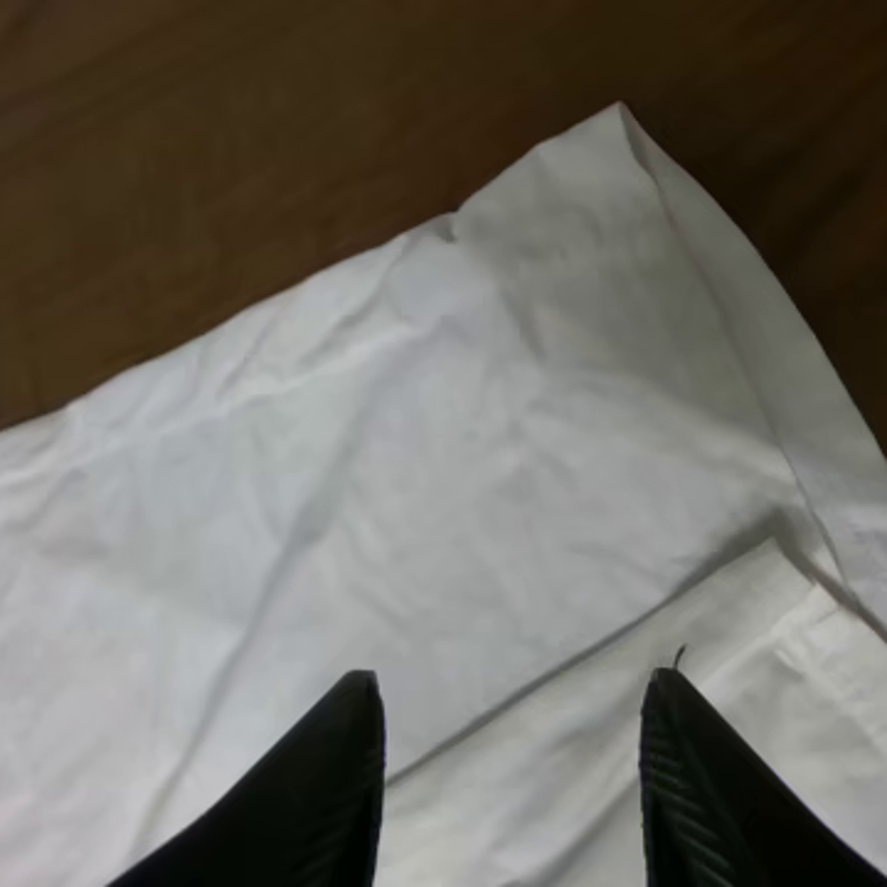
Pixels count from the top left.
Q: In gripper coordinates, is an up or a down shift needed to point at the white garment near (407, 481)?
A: Move the gripper down.
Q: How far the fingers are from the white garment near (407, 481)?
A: Around 18.1 centimetres to the white garment near (407, 481).
